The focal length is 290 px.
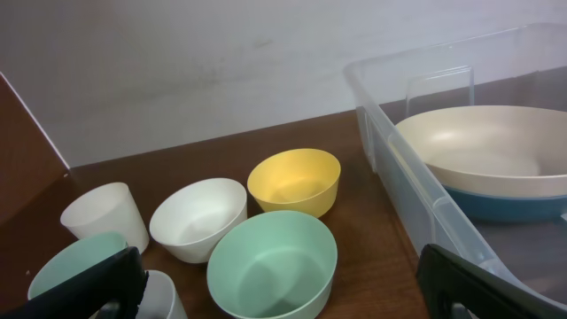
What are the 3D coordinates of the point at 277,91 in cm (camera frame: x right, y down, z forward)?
(-1.4, -14.2, 59.7)

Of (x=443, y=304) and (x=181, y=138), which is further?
(x=181, y=138)

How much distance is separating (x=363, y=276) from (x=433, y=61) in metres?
0.315

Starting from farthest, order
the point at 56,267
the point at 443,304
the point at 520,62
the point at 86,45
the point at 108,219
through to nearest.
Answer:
the point at 86,45, the point at 520,62, the point at 108,219, the point at 56,267, the point at 443,304

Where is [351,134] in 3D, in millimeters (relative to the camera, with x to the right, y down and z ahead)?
(122, -47, 525)

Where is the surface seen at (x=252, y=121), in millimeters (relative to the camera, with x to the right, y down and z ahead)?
(-69, -84, 630)

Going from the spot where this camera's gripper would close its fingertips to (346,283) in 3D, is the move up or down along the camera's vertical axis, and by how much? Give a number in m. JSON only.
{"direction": "down", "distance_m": 0.084}

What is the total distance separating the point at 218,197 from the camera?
393 millimetres

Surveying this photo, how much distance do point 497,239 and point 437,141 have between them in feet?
0.547

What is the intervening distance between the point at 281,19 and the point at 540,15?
1.579 ft

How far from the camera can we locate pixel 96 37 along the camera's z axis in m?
0.548

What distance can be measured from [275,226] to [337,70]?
385 mm

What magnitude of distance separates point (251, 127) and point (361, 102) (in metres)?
0.348

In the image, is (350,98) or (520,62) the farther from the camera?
(350,98)

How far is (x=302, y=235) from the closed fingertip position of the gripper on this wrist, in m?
0.212

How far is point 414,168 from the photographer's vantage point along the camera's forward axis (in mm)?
195

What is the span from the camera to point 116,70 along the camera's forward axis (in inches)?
22.69

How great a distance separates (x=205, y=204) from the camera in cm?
39.5

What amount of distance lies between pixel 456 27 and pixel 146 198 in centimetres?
64.6

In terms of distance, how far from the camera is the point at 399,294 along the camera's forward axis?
253mm

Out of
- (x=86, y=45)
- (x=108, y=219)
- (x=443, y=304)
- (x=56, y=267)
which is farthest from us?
(x=86, y=45)

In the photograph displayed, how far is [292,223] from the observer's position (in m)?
0.302

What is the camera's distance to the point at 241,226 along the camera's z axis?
0.982ft

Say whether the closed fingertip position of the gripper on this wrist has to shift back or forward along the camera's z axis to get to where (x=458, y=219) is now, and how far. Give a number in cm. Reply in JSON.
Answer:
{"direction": "forward", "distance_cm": 5.6}

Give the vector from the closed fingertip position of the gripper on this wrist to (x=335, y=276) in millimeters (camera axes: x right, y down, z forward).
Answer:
(51, 81, 186)

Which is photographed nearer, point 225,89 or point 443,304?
point 443,304

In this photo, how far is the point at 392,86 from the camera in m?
0.423
